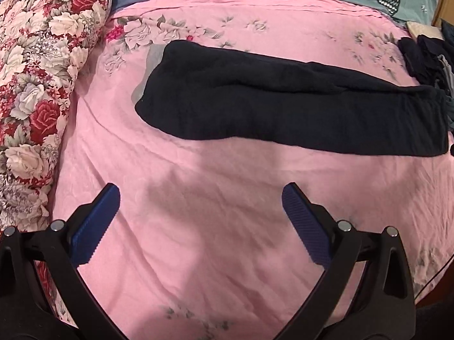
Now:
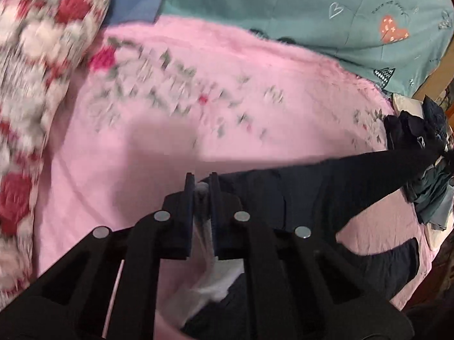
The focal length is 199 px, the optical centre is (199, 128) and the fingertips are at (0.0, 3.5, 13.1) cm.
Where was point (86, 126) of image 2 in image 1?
[103, 74]
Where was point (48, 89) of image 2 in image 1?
[71, 51]
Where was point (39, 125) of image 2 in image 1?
[66, 72]
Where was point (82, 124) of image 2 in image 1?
[100, 75]
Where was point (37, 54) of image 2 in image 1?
[61, 32]
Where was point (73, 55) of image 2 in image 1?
[89, 30]
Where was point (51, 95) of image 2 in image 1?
[74, 53]
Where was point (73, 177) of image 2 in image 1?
[92, 109]
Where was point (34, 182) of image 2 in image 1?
[62, 111]
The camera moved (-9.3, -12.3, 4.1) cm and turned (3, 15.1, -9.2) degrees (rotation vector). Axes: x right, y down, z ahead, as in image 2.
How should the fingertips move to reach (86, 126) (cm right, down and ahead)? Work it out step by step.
Match in image 1: (103, 74)
Lens distortion: too large to triangulate
Depth by eye ≈ 26.1 cm
Right of the camera ≈ -16.7 cm
Down from the camera ≈ -0.3 cm
From the fingertips = (right, down, depth) - fingertips = (-16.7, -0.3, 26.1) - (0.0, 3.5, 13.1) = (-16.7, -3.8, 13.0) cm
Would the fingertips close on that exact spot? no
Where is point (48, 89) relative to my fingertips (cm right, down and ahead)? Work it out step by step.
Match in image 1: (71, 51)
Lens distortion: too large to triangulate
Depth by eye ≈ 19.4 cm
Right of the camera ≈ -19.2 cm
Down from the camera ≈ -4.8 cm
From the fingertips = (right, down, depth) - fingertips = (-19.2, -4.8, 19.4) - (0.0, 3.5, 13.1) = (-19.2, -8.3, 6.3) cm
Would the fingertips close on that exact spot? no
